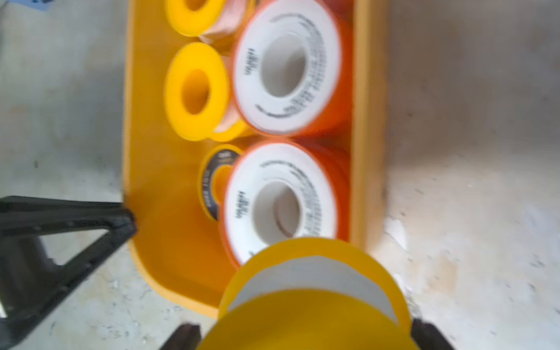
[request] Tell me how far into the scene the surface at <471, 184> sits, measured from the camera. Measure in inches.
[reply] 7.0in.
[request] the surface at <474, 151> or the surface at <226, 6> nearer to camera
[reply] The surface at <474, 151>.
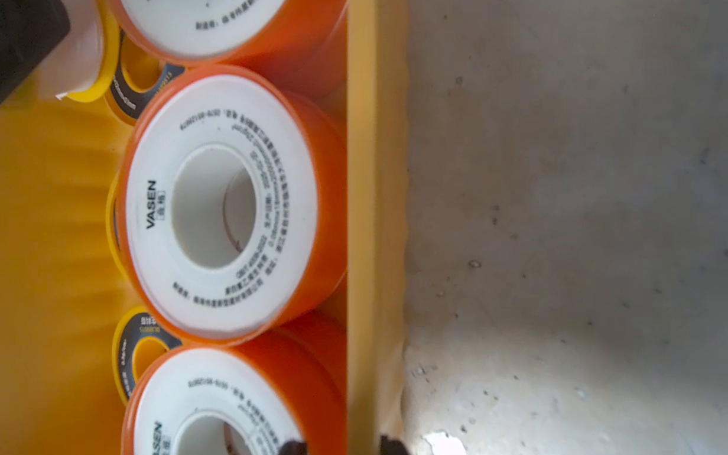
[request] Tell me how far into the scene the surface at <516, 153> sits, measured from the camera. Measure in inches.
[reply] 5.1in.
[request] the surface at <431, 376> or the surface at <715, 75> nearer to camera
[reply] The surface at <715, 75>.
